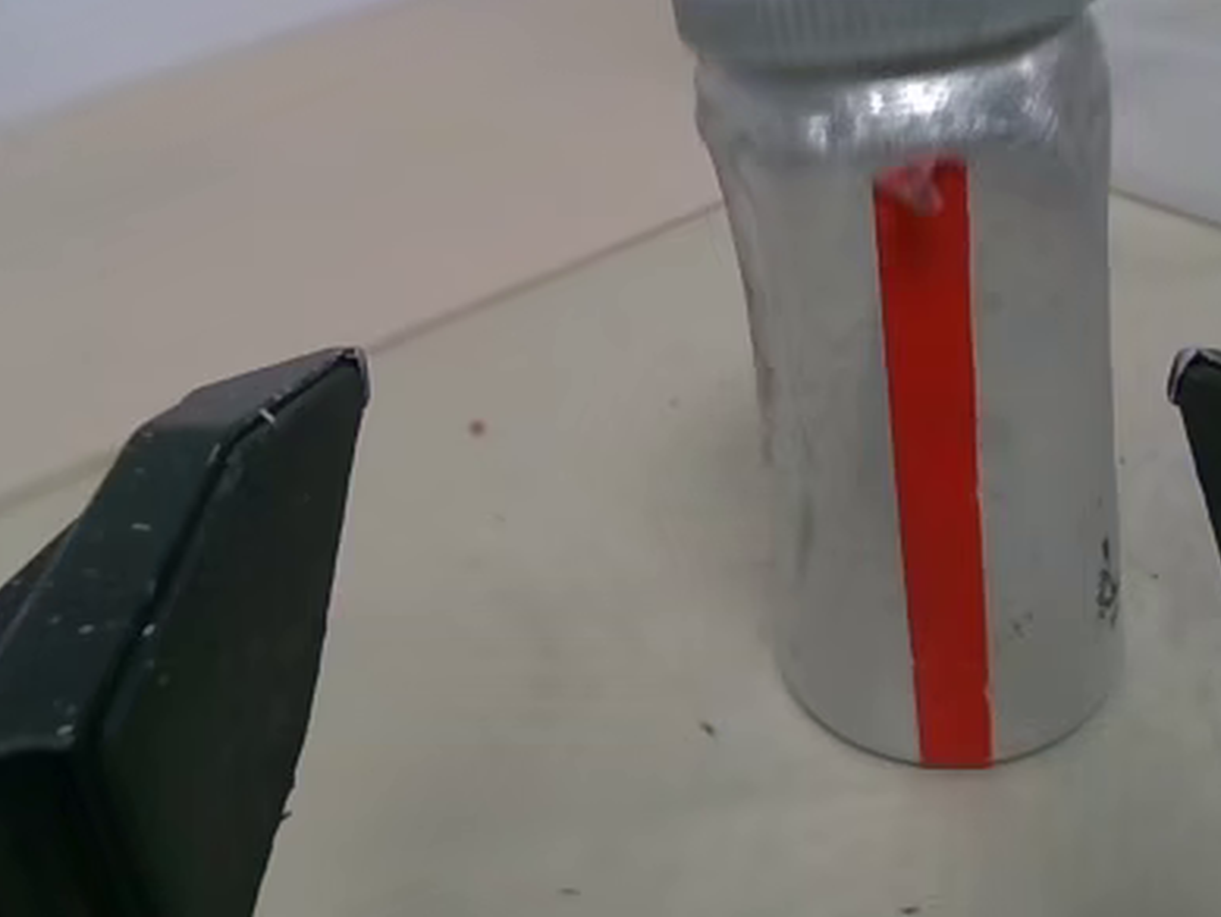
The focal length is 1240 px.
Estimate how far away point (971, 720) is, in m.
0.168
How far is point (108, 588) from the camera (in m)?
0.065
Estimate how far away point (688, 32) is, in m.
0.144
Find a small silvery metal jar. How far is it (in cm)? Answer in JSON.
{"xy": [902, 80], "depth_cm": 13.1}
